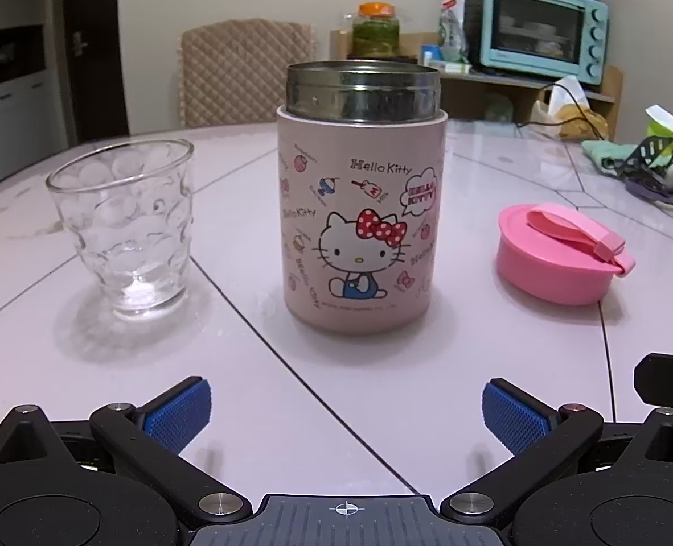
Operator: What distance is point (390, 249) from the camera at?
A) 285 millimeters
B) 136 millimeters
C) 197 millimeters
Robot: C
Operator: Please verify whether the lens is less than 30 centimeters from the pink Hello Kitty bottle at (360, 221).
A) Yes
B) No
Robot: A
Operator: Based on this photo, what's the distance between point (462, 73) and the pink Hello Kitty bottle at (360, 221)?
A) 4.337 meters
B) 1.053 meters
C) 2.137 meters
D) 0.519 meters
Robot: B
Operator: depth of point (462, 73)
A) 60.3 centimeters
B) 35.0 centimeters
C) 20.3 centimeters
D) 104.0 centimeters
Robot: D
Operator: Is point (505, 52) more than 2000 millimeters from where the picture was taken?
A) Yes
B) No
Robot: B
